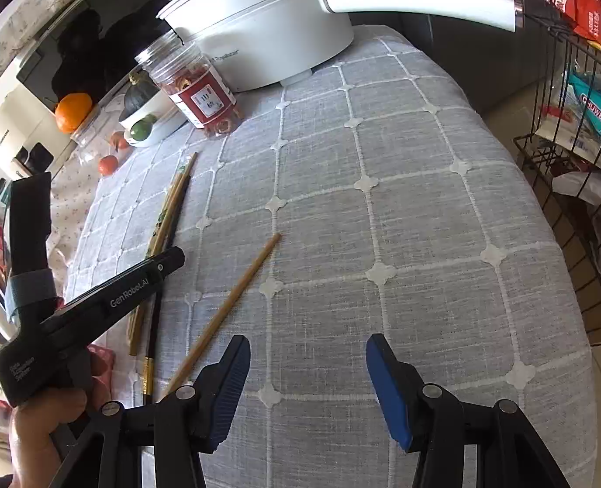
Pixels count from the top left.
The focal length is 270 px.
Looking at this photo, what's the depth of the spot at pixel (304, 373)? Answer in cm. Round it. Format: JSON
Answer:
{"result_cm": 14}
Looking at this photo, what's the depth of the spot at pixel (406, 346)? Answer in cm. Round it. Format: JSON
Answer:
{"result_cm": 13}
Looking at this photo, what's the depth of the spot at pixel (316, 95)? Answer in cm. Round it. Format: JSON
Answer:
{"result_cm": 26}
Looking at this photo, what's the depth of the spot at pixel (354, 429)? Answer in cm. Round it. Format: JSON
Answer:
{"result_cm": 11}
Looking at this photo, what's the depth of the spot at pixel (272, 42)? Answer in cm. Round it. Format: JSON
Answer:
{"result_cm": 24}
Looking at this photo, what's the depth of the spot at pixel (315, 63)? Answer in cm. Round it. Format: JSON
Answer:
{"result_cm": 27}
